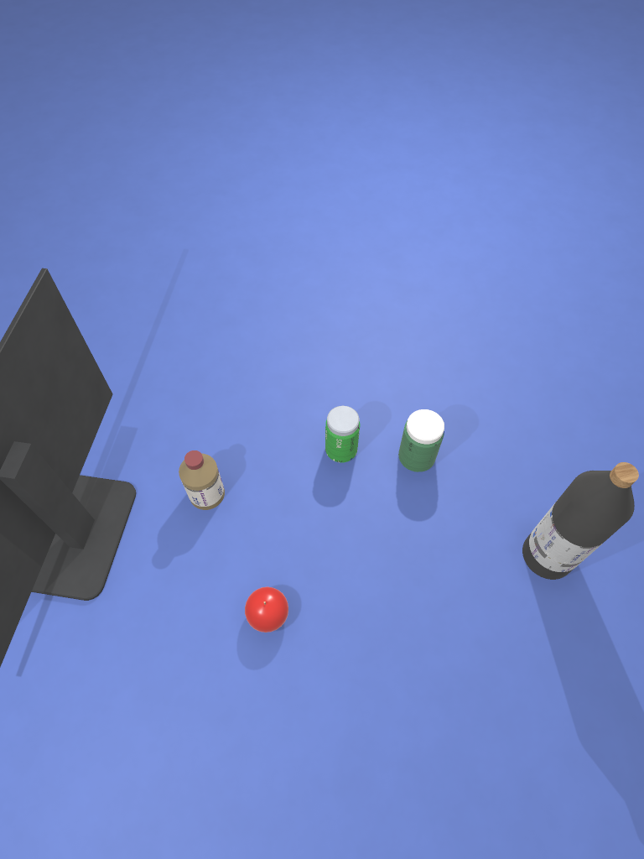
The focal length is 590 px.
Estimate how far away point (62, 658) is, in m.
0.937
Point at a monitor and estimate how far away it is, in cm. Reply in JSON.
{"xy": [63, 429], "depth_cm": 95.3}
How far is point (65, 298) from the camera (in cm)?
134.4
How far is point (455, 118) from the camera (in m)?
1.716
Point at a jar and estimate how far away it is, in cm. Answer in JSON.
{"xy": [421, 440], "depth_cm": 101.6}
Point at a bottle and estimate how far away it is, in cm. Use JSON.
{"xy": [581, 521], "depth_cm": 82.4}
